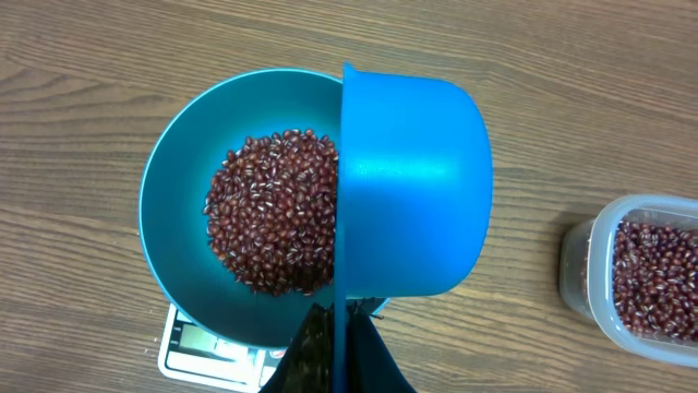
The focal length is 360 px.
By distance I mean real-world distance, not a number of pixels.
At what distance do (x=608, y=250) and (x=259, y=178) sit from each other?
255mm

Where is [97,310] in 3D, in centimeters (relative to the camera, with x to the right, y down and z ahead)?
(-20.1, 9.4, 28.3)

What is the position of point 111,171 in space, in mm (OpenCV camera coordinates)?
(-201, -20, 301)

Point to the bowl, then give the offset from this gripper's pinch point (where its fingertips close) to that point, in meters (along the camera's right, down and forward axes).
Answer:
(273, 213), offset (-0.052, -0.022, 0.156)

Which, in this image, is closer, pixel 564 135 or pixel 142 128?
pixel 142 128

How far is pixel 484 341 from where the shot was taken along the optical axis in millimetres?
307

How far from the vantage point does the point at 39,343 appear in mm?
276

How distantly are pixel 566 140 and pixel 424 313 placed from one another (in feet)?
0.713

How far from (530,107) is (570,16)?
0.376ft

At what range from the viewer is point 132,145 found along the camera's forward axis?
306 millimetres

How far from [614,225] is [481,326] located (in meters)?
0.132

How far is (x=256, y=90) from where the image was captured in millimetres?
231

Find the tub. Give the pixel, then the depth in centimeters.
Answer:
(654, 277), 29.9 centimeters

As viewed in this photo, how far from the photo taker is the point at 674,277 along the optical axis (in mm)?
300

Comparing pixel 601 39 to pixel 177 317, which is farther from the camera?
pixel 601 39

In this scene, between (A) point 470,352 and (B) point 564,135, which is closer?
(A) point 470,352

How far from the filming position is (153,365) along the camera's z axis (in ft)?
0.922

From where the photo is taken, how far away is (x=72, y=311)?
0.924 ft

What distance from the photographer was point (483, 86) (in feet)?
1.126
